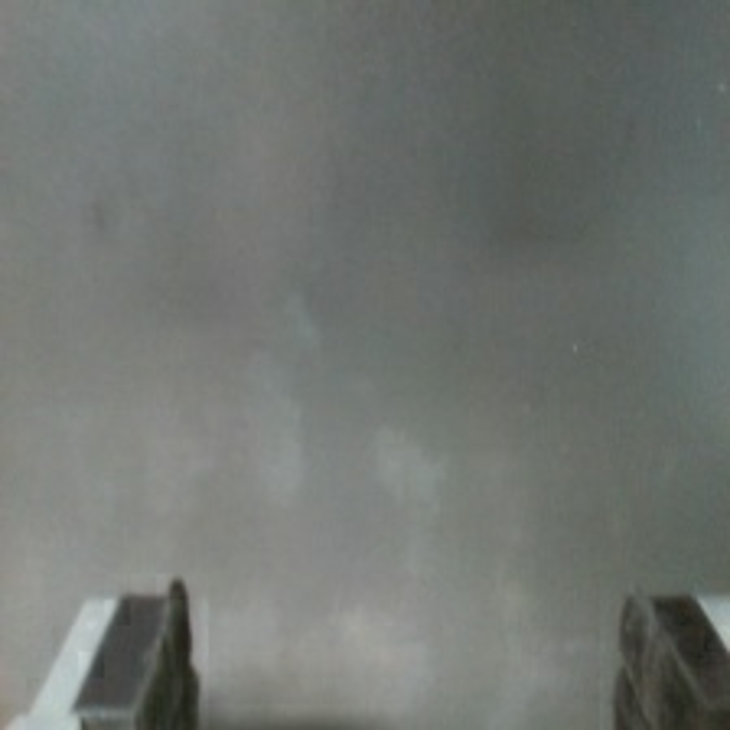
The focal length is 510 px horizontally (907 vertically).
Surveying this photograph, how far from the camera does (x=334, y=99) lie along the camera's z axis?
10.2 centimetres

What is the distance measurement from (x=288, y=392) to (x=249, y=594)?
0.100ft

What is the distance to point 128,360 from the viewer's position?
0.355ft

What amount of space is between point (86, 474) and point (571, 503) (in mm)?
111

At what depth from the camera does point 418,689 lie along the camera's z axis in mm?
131

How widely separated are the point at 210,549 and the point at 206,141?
52 millimetres

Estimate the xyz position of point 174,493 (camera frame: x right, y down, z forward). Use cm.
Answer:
(-4.4, 1.7, 11.5)

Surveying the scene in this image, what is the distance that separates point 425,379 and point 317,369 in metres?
0.024

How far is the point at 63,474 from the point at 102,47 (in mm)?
52

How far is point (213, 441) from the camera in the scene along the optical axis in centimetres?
11.3

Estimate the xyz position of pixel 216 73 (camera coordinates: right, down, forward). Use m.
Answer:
(-0.029, -0.031, 0.099)

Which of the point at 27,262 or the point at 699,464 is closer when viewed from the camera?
the point at 27,262

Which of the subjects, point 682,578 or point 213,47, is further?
point 682,578

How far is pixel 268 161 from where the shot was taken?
4.05 inches

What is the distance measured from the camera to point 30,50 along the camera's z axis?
0.314 ft

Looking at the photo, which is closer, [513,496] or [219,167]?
[219,167]

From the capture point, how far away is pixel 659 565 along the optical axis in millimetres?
130

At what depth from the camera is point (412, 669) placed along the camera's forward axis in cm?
13.0

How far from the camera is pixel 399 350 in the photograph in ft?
0.371

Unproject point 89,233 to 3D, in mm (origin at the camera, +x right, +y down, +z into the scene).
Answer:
(-56, -14, 103)
